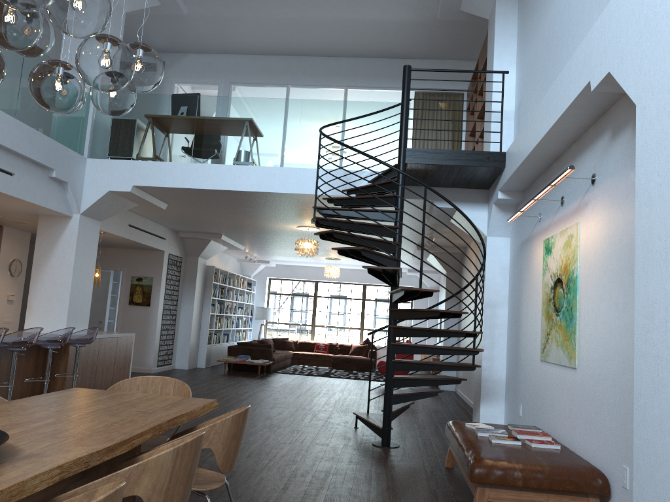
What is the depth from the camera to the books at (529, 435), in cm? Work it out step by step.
Edge pixels: (512, 434), (551, 437)
Real size parallel to the image plane ~ 33.3 cm
Apparent size = sqrt((551 - 512)**2 + (437 - 434)**2) = 39 px
Focal length ~ 580 px
Distance from the camera = focal length * real size / apparent size = 580 * 33.3 / 39 = 495.2 cm
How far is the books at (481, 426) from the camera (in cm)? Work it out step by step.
Edge pixels: (465, 425), (493, 427)
Real size parallel to the image plane ~ 25.5 cm
Apparent size = sqrt((493 - 465)**2 + (427 - 425)**2) = 28 px
Distance from the camera = focal length * real size / apparent size = 580 * 25.5 / 28 = 528.2 cm
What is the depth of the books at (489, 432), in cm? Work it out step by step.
Edge pixels: (475, 432), (507, 432)
Real size parallel to the image plane ~ 27.3 cm
Apparent size = 507 - 475 = 32 px
Distance from the camera = focal length * real size / apparent size = 580 * 27.3 / 32 = 494.8 cm
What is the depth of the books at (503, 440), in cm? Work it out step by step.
Edge pixels: (488, 439), (521, 442)
Real size parallel to the image plane ~ 25.7 cm
Apparent size = sqrt((521 - 488)**2 + (442 - 439)**2) = 33 px
Distance from the camera = focal length * real size / apparent size = 580 * 25.7 / 33 = 451.7 cm
